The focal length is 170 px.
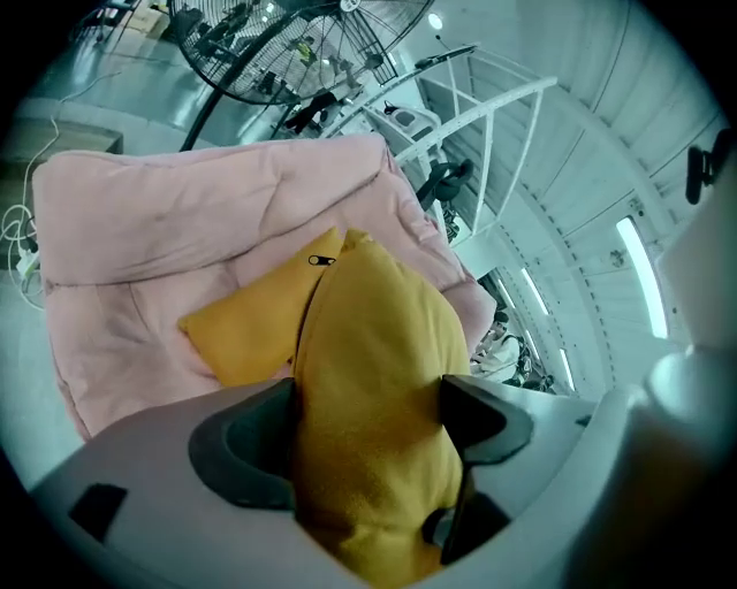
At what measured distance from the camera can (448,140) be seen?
1.036 meters

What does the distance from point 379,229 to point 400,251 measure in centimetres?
7.5

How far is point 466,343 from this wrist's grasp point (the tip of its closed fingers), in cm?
32.6

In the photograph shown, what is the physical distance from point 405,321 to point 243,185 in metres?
0.350

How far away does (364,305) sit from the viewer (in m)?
0.103

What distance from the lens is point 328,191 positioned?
37.0 cm

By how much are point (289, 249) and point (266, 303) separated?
6.42 inches

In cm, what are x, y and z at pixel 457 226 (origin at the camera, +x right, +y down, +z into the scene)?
(112.5, -88.3, 204.3)

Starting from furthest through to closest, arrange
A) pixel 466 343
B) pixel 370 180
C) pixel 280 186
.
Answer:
pixel 370 180
pixel 466 343
pixel 280 186

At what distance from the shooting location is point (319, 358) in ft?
0.312

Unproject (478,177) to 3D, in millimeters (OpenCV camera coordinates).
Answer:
(811, -881, 1048)

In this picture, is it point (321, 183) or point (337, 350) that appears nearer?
point (337, 350)

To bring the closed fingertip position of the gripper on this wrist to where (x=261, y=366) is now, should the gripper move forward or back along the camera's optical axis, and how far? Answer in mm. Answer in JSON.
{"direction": "forward", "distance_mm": 142}

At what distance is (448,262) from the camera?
1.421 feet

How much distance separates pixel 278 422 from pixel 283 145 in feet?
1.424

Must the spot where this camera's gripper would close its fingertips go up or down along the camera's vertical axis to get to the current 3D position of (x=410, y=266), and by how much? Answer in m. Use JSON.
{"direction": "up", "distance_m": 0.122}

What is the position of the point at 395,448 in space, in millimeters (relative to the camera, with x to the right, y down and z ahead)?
(14, 86, 78)

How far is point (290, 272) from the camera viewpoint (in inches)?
11.51

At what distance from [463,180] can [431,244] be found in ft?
1.243

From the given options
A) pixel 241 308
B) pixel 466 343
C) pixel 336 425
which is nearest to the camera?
pixel 336 425

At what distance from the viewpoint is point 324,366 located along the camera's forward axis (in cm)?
9.3

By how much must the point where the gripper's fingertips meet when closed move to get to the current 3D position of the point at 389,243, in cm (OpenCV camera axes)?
(3.8, -17.9, 30.9)

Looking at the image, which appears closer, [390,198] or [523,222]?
[390,198]

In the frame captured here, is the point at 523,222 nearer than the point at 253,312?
No

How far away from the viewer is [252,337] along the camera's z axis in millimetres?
241

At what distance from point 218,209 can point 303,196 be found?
0.583ft

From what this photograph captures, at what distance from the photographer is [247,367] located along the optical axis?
0.236m
